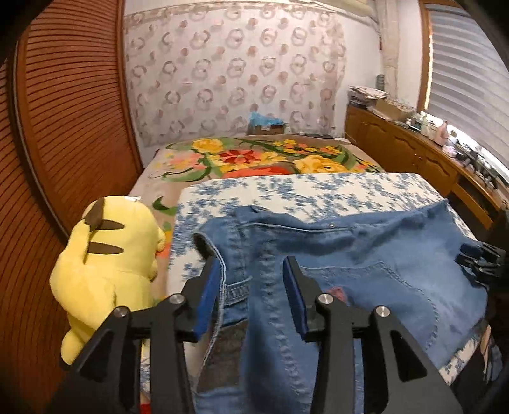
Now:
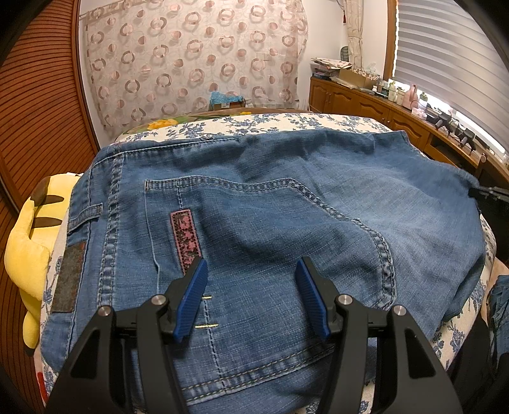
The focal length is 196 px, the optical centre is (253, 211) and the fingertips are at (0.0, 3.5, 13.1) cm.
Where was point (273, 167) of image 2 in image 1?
[372, 253]
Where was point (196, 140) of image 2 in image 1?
[325, 225]
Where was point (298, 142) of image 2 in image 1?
[386, 232]
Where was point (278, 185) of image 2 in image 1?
[377, 270]
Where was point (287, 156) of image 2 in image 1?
[378, 243]
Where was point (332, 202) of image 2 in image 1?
[404, 277]
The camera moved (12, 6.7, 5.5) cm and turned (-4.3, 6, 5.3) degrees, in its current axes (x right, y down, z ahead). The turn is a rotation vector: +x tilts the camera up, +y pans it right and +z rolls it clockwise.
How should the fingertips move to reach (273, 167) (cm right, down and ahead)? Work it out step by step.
Same point in image 1: (372, 253)
Lens distortion: too large to triangulate
Estimated depth ≈ 18.4 cm
Right of the camera ≈ 1.9 cm
Down from the camera ≈ -4.3 cm
Offset = (right, down, depth) − fingertips = (1.9, -4.3, 18.4) − (0.0, 3.5, 13.1) = (1.9, -7.8, 5.3) cm
Would closing now pinch that exact spot? no
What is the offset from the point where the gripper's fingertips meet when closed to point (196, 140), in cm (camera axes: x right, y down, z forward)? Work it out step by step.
Same point in image 1: (325, 225)
Lens distortion: too large to triangulate
Estimated depth ≈ 18.1 cm
Right of the camera ≈ -5.6 cm
Down from the camera ≈ -7.1 cm
Offset = (right, down, depth) − fingertips = (-5.6, -7.1, 18.1) − (0.0, 3.5, 13.1) = (-5.6, -10.6, 5.0) cm
Would closing now pinch that exact spot? no
